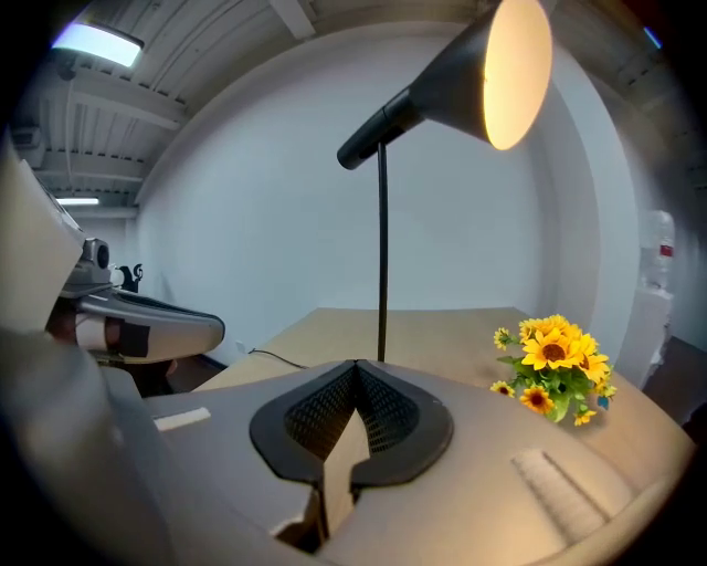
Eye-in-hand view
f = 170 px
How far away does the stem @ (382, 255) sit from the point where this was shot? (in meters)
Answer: 0.215 meters
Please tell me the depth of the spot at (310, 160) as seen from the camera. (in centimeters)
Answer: 73.6 centimeters
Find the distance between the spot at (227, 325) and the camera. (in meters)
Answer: 1.111 meters
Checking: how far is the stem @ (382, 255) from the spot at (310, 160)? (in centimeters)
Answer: 82.4 centimeters
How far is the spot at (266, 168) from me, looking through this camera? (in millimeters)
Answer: 805 millimeters
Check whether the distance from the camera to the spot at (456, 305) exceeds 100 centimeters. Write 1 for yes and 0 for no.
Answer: 0
